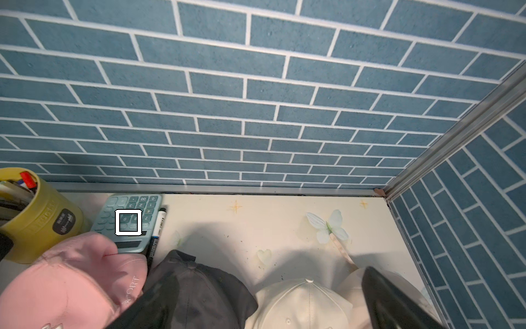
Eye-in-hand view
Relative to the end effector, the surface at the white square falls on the left.
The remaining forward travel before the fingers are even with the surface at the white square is 253 millimetres.
